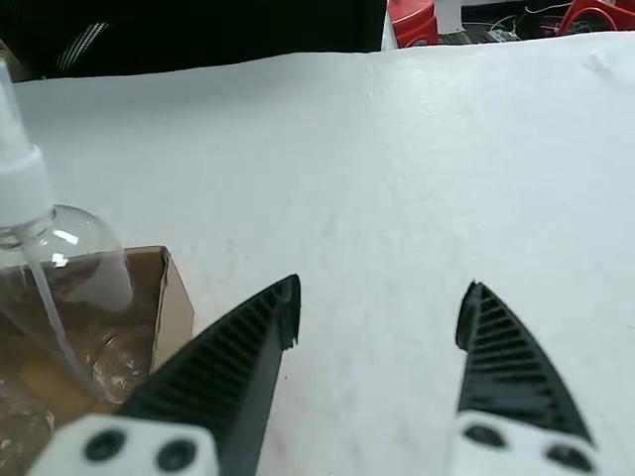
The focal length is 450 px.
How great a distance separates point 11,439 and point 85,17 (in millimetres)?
397

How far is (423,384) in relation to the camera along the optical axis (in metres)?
0.210

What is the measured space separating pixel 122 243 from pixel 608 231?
29.9 centimetres

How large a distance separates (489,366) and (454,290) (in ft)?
0.525

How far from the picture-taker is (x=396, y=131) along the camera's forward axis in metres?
0.357

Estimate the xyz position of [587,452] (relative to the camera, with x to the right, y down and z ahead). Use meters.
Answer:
(0.040, 0.033, 0.069)

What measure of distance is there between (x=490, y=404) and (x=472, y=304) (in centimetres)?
3.9

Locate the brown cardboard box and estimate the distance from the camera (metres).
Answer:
(176, 297), 0.202 metres

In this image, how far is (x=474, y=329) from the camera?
0.106m

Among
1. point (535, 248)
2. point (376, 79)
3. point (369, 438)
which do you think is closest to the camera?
point (369, 438)

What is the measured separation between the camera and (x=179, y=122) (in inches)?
14.64

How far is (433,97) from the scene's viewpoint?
15.44 inches

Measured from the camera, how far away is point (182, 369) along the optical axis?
9.4cm

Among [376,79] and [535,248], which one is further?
[376,79]

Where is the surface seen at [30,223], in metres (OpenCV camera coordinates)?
(-0.085, -0.004, 0.128)

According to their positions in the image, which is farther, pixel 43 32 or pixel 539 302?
pixel 43 32

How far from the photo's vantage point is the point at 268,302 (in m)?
0.124

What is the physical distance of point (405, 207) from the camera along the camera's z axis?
0.967 ft
